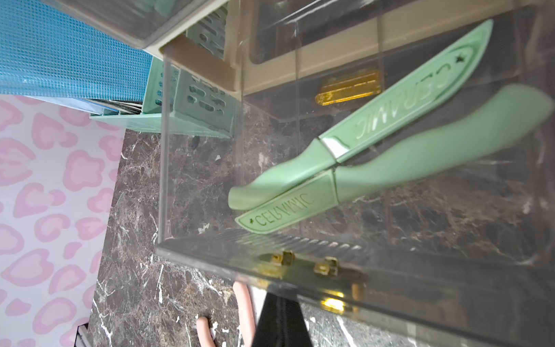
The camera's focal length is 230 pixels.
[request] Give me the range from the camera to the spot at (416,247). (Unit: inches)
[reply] about 7.2 in
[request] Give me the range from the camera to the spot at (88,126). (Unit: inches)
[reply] about 21.6 in
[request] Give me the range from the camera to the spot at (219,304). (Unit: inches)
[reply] about 11.9 in
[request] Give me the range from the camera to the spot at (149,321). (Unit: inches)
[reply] about 15.5 in
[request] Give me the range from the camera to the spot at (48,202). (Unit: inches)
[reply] about 20.1 in
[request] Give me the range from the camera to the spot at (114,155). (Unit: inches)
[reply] about 23.4 in
